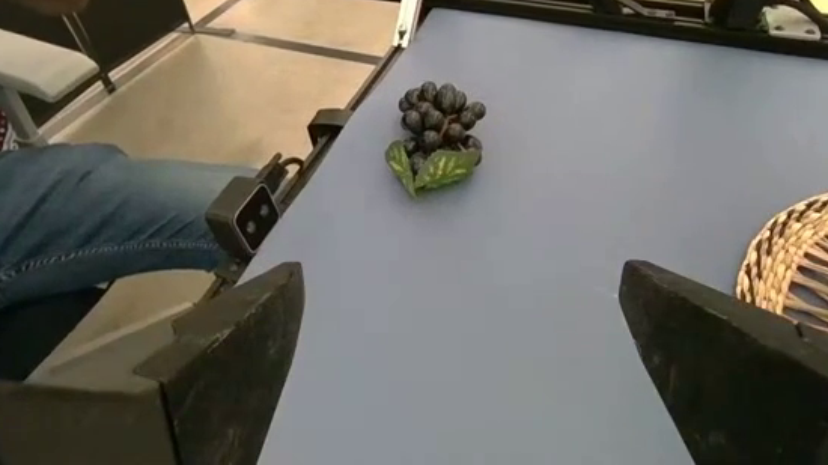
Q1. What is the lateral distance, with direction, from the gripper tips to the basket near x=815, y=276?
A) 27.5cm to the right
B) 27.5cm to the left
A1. A

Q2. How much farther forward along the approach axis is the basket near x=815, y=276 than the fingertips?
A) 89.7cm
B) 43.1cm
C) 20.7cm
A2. C

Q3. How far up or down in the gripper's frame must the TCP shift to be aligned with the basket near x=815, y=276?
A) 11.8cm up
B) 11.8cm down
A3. B

